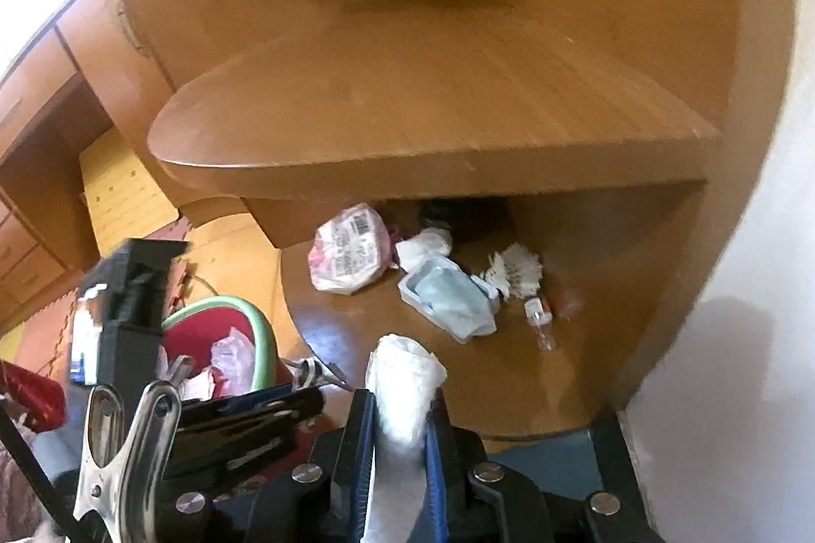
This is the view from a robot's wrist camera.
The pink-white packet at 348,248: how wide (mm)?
132 millimeters
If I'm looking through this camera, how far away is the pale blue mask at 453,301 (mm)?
434 millimeters
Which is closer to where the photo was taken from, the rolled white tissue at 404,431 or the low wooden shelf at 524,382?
the rolled white tissue
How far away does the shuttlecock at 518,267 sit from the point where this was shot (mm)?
422 millimeters
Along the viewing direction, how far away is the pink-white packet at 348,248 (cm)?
56.0 centimeters
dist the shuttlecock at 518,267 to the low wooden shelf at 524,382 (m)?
0.133 meters
